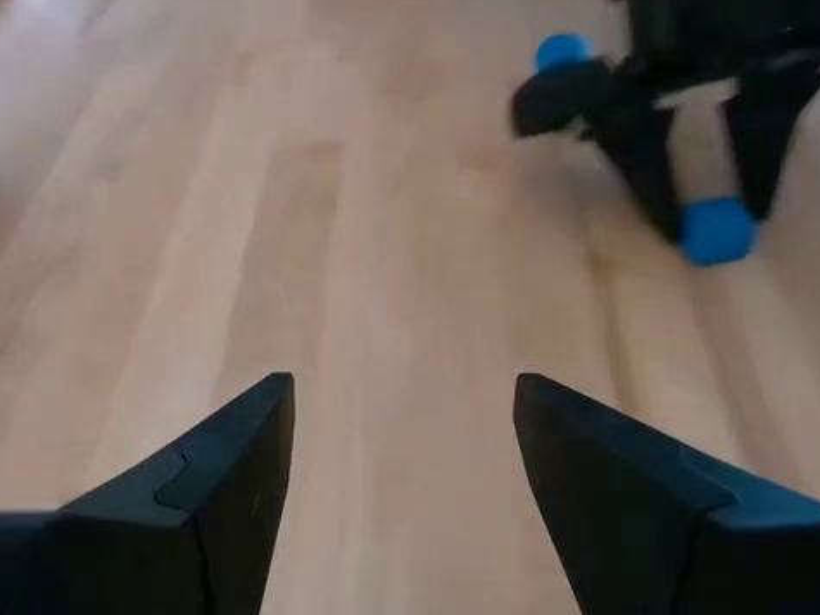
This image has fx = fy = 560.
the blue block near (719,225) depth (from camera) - 291 millimeters.
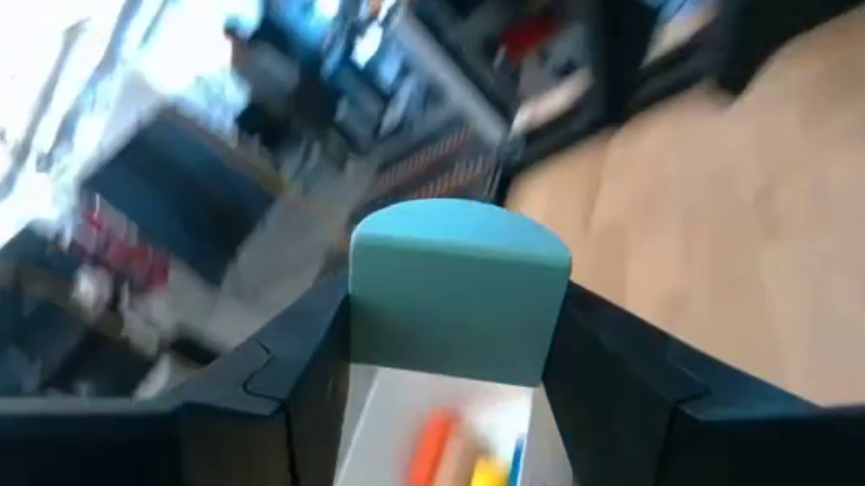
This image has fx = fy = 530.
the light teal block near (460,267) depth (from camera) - 91 millimeters.
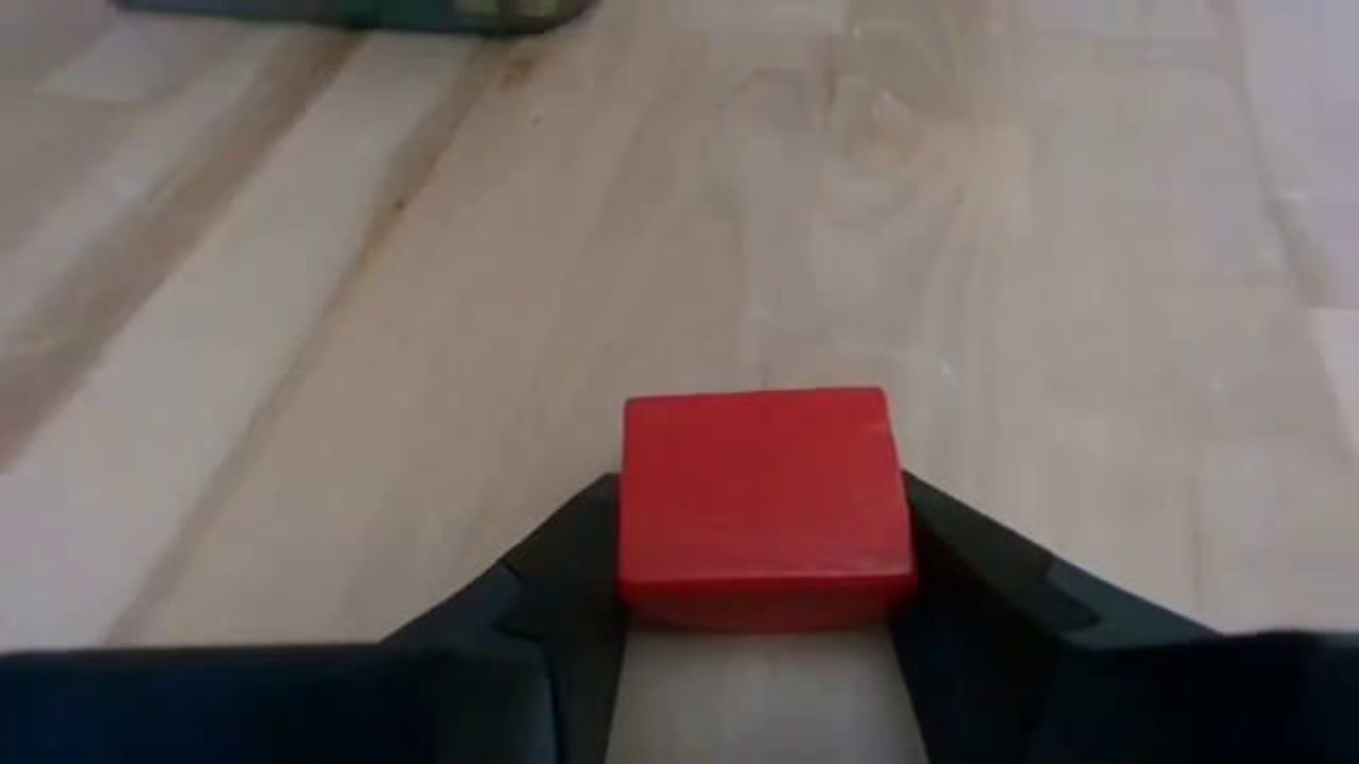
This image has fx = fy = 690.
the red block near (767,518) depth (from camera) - 89 millimeters.
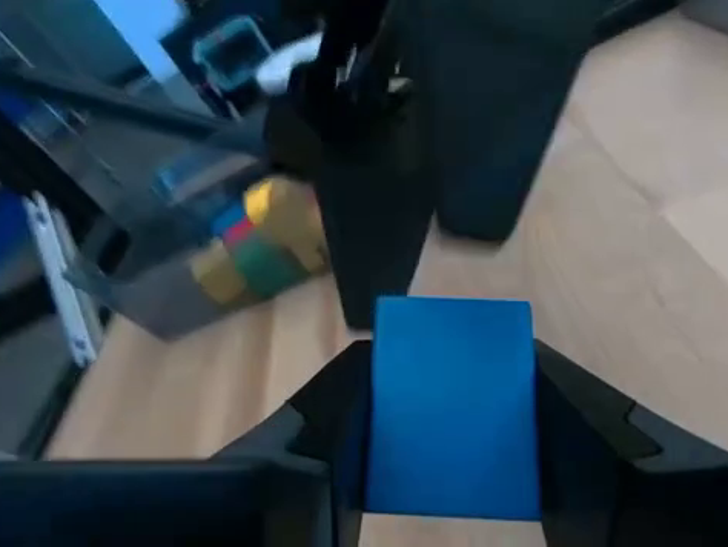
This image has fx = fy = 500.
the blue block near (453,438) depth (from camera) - 85 millimeters.
